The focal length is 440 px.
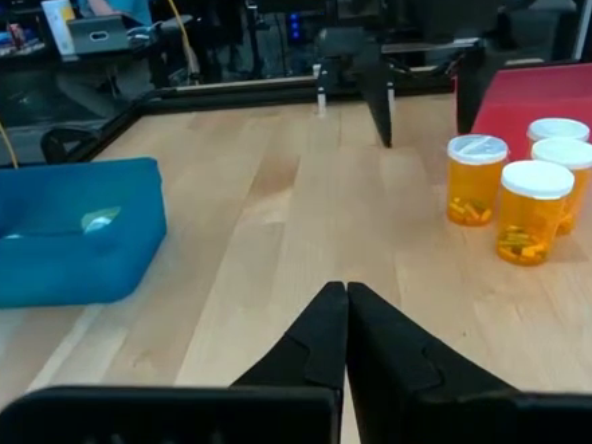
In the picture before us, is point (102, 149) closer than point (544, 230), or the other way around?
point (544, 230)

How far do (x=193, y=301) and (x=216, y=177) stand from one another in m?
0.218

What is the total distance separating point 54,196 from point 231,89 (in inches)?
18.52

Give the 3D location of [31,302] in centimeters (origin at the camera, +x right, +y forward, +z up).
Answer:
(-20.2, 33.3, -6.1)

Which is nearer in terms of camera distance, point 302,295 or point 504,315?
point 504,315

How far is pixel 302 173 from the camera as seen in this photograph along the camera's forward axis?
49.4 centimetres

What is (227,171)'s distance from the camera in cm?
52.3

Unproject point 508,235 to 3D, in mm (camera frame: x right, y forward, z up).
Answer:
(157, 316, -10)

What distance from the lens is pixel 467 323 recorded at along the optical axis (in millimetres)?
276

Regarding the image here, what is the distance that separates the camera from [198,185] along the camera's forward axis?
49.7cm

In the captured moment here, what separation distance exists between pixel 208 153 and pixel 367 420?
1.737 ft

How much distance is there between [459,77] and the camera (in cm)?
38.2

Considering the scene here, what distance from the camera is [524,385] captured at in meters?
0.233

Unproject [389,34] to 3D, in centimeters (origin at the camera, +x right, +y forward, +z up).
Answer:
(7.4, 34.2, 14.8)

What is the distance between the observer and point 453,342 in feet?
0.865

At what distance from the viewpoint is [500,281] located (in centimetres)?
30.7

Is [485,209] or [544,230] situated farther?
[485,209]

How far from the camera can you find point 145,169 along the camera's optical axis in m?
0.396

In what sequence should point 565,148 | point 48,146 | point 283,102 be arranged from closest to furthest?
point 565,148
point 48,146
point 283,102

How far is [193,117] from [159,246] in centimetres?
39.8

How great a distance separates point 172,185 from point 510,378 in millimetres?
396

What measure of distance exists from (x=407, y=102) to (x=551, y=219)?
0.434 meters

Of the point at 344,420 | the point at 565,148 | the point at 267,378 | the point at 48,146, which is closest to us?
the point at 267,378
